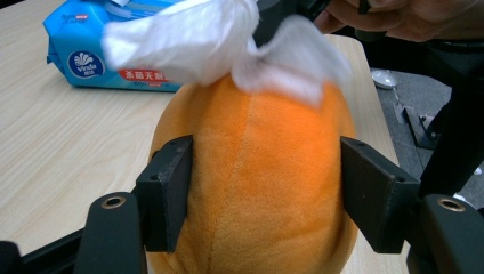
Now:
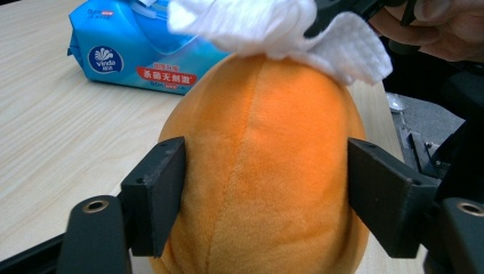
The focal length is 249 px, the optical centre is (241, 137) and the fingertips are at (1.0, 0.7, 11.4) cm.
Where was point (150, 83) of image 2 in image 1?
[133, 84]
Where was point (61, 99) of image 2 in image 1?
[46, 108]
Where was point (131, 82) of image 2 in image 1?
[115, 84]
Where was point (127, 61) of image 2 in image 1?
[107, 63]
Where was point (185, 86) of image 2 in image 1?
[169, 83]
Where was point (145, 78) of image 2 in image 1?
[128, 79]
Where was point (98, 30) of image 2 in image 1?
[74, 35]
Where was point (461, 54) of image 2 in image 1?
[428, 33]
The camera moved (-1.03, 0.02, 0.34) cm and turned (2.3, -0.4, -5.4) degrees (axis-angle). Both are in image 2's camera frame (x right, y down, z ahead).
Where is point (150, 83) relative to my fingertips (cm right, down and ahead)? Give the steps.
In image 1: (133, 84)
Lens distortion: small
Without the rotation = (133, 84) rotated by (-2.3, 0.4, 5.4) degrees = (141, 85)
Shift in x = 141 - 150 = -9 px, too small to triangulate
Estimated depth ≈ 26.0 cm
Right of the camera ≈ -9.7 cm
Down from the camera ≈ -5.6 cm
Offset = (right, down, depth) - fingertips = (-9.7, -5.6, 26.0) - (1.0, 0.7, 11.4) = (-10.7, -6.3, 14.6) cm
Is that point where the fingertips would close? no
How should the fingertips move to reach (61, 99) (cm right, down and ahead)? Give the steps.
In image 1: (46, 108)
Lens distortion: small
Without the rotation = (46, 108) rotated by (-2.3, 0.4, 5.4) degrees = (53, 100)
Shift in x = 53 - 61 = -8 px, too small to triangulate
Estimated depth ≈ 24.6 cm
Right of the camera ≈ -18.1 cm
Down from the camera ≈ -3.7 cm
Offset = (right, down, depth) - fingertips = (-18.1, -3.7, 24.6) - (1.0, 0.7, 11.4) = (-19.1, -4.4, 13.2) cm
Is that point where the fingertips would close? no
